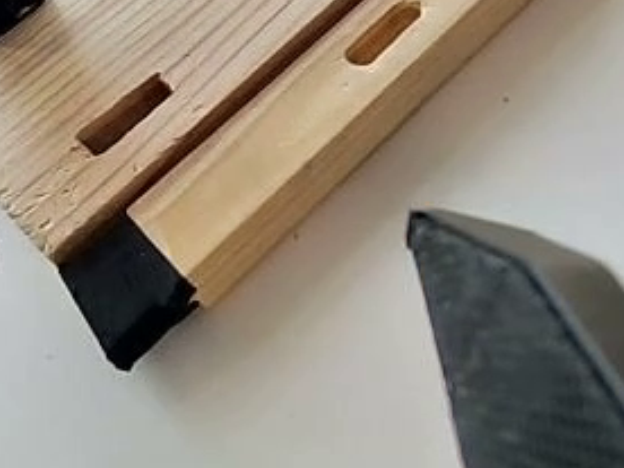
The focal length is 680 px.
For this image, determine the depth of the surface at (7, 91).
22.5 cm
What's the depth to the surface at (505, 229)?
8.9 cm
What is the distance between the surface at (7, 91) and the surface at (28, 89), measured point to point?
0.8 cm
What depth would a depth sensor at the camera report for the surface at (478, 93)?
21.4 cm
